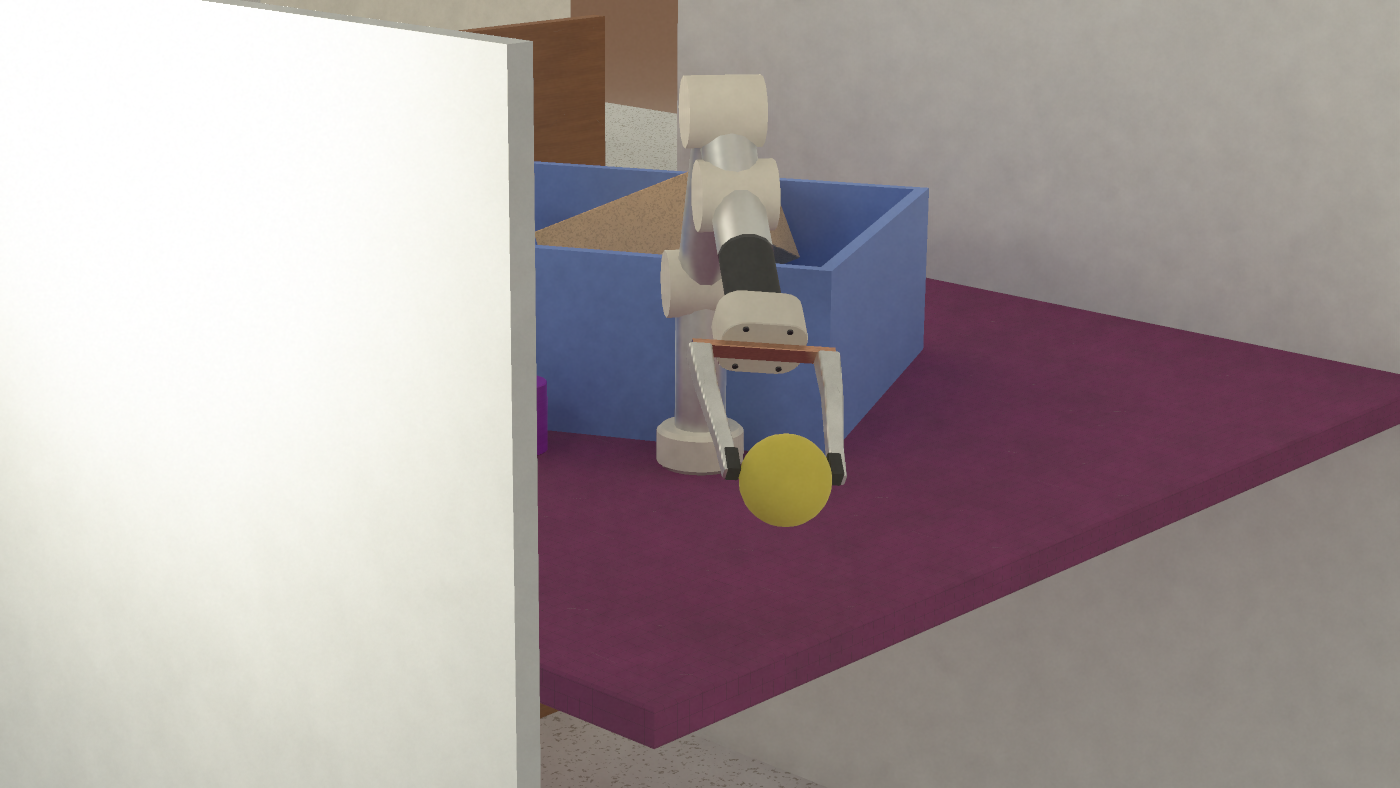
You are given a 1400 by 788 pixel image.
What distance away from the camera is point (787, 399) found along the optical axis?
2071 mm

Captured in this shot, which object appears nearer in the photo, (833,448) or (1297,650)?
(833,448)

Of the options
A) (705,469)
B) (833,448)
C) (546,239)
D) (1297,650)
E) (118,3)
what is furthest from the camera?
(1297,650)

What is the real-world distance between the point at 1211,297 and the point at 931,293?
1.097 ft

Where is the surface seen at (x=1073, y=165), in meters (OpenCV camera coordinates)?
(0.411, -0.251, 2.582)

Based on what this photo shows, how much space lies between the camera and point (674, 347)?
2090mm

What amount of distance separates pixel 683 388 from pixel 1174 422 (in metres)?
0.49

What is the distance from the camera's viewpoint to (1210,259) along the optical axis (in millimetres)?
2487

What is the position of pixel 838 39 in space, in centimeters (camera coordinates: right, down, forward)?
(16.4, -41.9, 277.4)

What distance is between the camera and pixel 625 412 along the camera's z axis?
212.2 cm

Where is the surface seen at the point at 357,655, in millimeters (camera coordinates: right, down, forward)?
(-224, 171, 1535)

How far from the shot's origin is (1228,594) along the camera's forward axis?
100.57 inches

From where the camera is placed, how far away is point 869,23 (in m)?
2.74

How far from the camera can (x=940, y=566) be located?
71.36 inches

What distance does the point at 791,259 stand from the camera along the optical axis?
95.19 inches

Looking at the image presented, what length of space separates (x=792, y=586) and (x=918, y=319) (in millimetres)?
691

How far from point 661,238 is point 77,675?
729 millimetres

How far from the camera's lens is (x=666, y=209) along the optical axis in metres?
2.25

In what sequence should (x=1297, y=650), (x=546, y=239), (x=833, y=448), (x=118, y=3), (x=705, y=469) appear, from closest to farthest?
(x=118, y=3)
(x=833, y=448)
(x=705, y=469)
(x=546, y=239)
(x=1297, y=650)

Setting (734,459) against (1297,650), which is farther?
(1297,650)

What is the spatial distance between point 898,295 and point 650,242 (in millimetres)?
252

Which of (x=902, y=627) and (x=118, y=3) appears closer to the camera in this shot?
(x=118, y=3)

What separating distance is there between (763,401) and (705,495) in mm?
141
